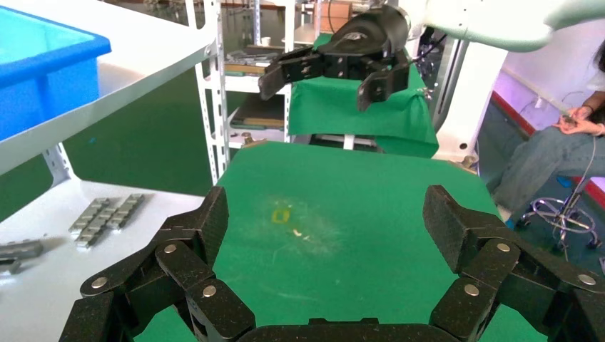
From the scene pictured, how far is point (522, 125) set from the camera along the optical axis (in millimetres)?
3363

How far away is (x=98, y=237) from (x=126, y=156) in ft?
6.292

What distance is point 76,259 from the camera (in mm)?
632

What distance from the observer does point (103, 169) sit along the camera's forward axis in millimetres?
2212

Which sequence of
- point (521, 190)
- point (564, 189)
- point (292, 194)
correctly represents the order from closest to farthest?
1. point (292, 194)
2. point (521, 190)
3. point (564, 189)

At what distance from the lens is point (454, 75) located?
6.151ft

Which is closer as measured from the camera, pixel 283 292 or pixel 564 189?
pixel 283 292

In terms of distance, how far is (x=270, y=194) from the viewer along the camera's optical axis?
25.87 inches

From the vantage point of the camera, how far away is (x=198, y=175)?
2.217 meters

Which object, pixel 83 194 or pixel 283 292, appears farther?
pixel 83 194

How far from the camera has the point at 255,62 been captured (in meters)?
1.816

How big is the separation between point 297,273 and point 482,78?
6.319ft

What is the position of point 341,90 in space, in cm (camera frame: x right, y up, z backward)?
(17.6, 39.1, -143.2)

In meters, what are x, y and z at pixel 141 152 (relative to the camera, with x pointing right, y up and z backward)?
(-1.259, 0.172, -2.407)

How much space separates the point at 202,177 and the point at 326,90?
3.894 ft

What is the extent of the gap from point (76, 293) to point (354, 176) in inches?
23.74

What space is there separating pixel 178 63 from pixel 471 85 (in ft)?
6.375

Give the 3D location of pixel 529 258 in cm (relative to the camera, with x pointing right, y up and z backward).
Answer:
(7.5, -2.8, -10.2)

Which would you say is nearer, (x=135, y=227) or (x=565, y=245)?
(x=135, y=227)

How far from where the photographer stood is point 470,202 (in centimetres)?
68.1

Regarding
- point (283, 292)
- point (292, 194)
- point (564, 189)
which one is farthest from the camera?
point (564, 189)

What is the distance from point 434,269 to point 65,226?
2.583 ft

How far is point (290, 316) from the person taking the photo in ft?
1.437
